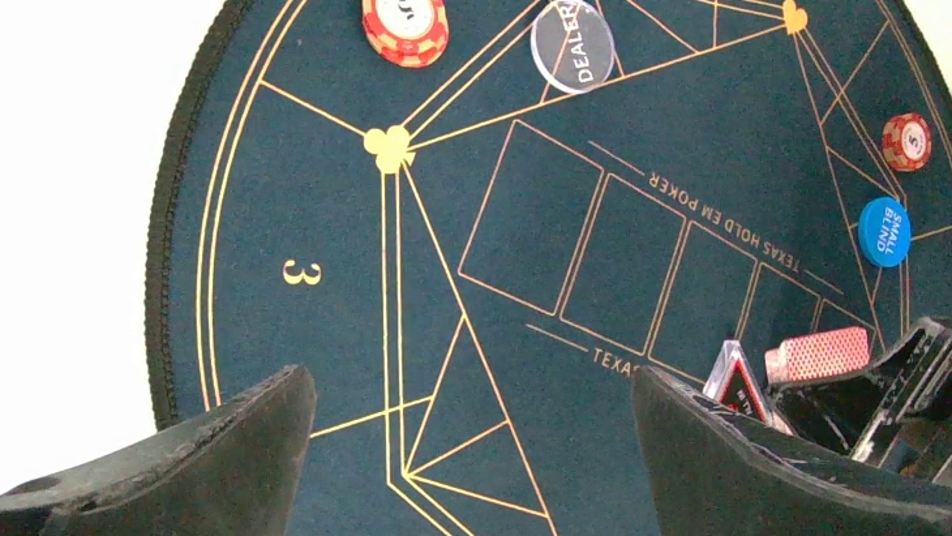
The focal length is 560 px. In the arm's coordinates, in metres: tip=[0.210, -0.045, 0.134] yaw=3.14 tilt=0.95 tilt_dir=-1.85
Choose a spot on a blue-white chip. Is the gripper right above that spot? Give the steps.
Blue-white chip: at (884, 221)
Spot straight below the gripper: (374, 355)
Offset right in the image ≈ 0.365 m
Offset up in the image ≈ 0.087 m
Image right, in the arm's axes = (cos(yaw), sin(yaw)) = (cos(3.14), sin(3.14)) = (-1.000, 0.002)
Image up, in the arm's axes = (-sin(yaw), cos(yaw)) = (-0.002, -1.000)
Move = offset right · image right + offset up · image up = 0.365 · (-1.000, 0.002) + 0.087 · (-0.002, -1.000) = (-0.365, -0.086) m
Target = tip + move = (0.210, -0.045) + (-0.365, -0.086) = (-0.155, -0.131) m
Length of the move = √((-0.365)² + (-0.086)²) = 0.375 m
Lined up (within 0.02 m)? 0.375 ≥ 0.02, so no
